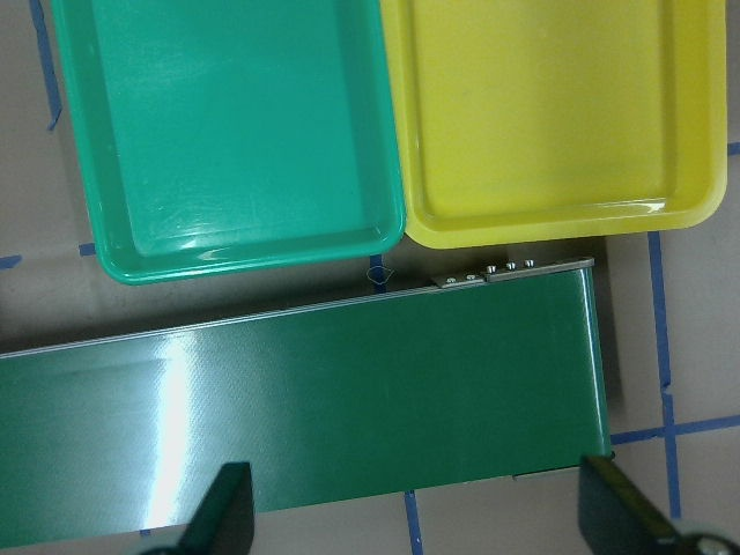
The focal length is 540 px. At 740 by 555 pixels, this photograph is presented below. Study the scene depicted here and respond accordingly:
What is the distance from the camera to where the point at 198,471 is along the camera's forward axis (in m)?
0.407

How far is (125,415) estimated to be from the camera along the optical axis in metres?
0.401

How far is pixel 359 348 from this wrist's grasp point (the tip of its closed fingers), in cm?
23.7

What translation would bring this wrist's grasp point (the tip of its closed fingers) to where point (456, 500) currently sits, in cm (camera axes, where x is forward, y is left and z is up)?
(32.5, -6.4, -14.3)

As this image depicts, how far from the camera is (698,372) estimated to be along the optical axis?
1.548 ft

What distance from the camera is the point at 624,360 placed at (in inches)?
18.49

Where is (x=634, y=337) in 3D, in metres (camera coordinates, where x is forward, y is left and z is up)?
(0.467, -0.227, -0.052)

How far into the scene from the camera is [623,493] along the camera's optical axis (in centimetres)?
12.2

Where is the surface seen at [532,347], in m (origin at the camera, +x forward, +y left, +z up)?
(0.397, -0.118, -0.052)

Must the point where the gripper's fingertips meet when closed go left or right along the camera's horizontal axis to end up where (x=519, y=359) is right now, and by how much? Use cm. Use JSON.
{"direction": "right", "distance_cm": 9.7}

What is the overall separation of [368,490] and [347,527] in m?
0.105

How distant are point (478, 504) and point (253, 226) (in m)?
0.318

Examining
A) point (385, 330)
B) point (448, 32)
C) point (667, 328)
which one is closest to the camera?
point (385, 330)

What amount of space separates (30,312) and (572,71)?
0.500 m

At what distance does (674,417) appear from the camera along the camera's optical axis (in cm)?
47.7

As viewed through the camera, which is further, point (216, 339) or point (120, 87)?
point (120, 87)

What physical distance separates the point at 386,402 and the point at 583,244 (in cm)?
21.5

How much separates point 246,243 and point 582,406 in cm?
29.5

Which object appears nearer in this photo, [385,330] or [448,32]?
[385,330]

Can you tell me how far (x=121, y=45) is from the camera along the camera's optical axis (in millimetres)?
432

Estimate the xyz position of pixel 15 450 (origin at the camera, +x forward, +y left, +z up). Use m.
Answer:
(0.402, 0.268, -0.130)

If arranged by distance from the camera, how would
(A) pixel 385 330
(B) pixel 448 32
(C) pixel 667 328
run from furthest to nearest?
(C) pixel 667 328 > (B) pixel 448 32 > (A) pixel 385 330

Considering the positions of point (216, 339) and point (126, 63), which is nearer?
point (216, 339)

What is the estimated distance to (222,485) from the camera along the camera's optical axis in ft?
0.429

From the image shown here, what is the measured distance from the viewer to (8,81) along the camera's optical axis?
1.435 ft

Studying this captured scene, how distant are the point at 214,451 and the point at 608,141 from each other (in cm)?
40.0

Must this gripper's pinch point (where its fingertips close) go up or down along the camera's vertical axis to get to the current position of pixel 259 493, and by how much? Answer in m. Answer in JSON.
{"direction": "down", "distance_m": 0.106}
